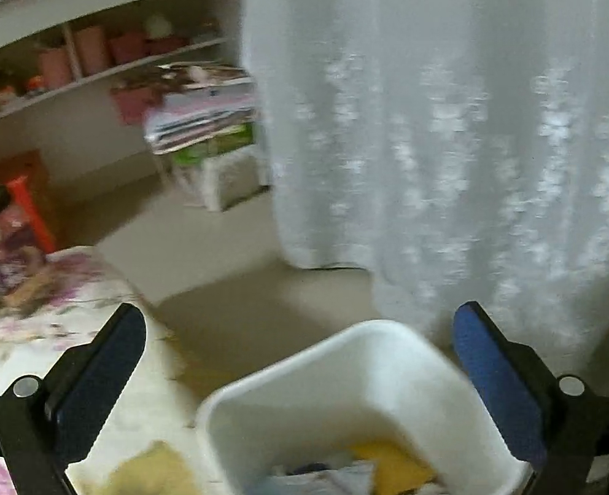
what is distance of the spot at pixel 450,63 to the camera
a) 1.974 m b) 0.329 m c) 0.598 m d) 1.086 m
b
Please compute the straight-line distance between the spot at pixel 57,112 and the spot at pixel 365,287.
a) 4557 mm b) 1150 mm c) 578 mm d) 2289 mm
b
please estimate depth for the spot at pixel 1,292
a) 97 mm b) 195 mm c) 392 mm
c
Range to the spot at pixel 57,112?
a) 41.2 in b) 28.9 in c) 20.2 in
a
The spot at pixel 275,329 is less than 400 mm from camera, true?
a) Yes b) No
b
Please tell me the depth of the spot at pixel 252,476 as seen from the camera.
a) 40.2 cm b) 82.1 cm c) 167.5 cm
a
